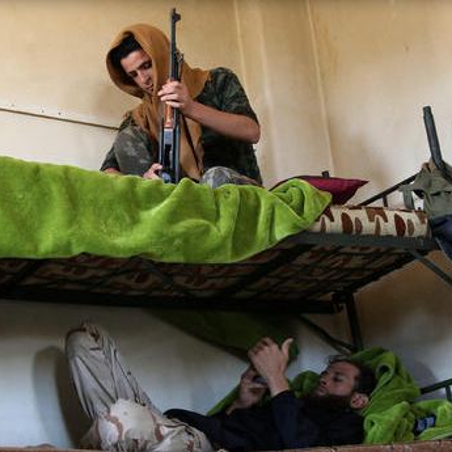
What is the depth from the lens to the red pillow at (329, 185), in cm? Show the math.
Edge pixels: (275, 184), (356, 192)
Actual span across the view: about 23.4 cm
Span in the image = sqrt((356 - 275)^2 + (192 - 184)^2) = 81 px
Focal length: about 940 px
Depth = focal length * actual span / span in the image = 940 * 23.4 / 81 = 271.6 cm
